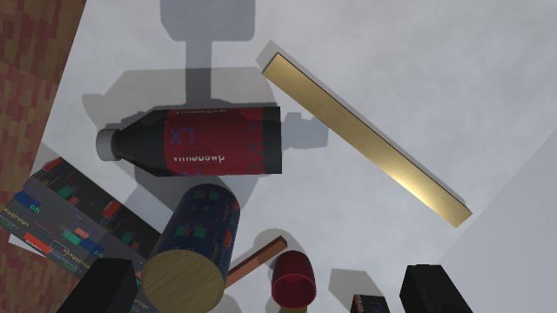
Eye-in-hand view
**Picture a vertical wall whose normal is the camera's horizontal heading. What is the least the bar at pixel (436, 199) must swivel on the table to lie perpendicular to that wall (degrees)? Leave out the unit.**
53

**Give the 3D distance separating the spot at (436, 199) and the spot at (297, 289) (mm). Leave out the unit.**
183

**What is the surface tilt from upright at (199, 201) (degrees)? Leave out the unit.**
0

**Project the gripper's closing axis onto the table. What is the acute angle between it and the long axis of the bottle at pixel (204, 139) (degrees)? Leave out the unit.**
4

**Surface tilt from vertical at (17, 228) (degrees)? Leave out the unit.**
90

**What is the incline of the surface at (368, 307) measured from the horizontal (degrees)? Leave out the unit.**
90

